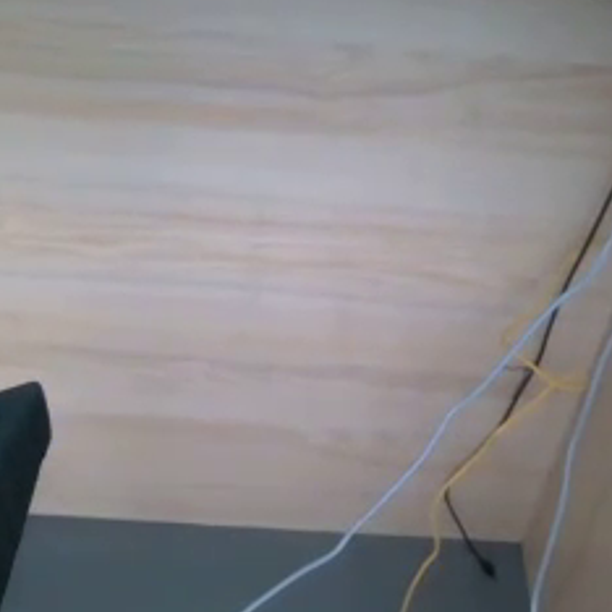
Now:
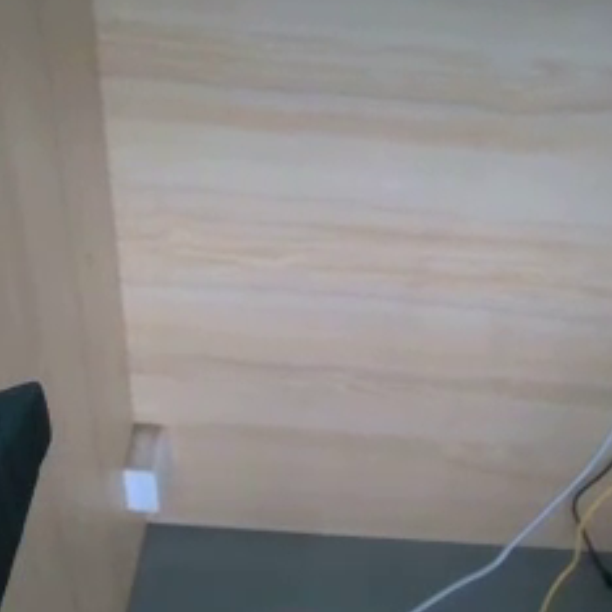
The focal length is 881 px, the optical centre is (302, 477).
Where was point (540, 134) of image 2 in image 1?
[350, 119]
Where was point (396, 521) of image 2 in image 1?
[273, 511]
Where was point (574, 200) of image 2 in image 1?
[395, 184]
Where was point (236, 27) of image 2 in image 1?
[32, 15]
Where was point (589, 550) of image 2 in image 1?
[464, 539]
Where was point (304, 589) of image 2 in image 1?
[177, 578]
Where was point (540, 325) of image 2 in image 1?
[382, 311]
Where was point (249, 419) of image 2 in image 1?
[110, 408]
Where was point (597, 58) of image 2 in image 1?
[394, 42]
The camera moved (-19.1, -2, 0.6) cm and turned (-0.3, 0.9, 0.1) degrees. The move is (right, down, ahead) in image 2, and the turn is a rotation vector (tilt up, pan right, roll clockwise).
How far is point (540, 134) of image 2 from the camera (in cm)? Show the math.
In image 1: (350, 119)
Lens distortion: too large to triangulate
Depth by eye ≈ 80.6 cm
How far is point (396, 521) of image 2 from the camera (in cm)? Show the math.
In image 1: (273, 511)
Lens distortion: small
With the camera's turn undone = (273, 511) rotated by (0.3, -0.9, -0.1) degrees = (259, 506)
Disparity in x = 259 - 396 = -137 px
Pixels from centre = 259 - 302 = -43 px
Depth = (focal length · move right - pixels from centre · move ahead) / disparity = (881 · (-19.1) - (-43) · 0.6) / (-137) = (-16827.1 - (-25.8)) / (-137) = -16801.3 / (-137) = 122.6 cm
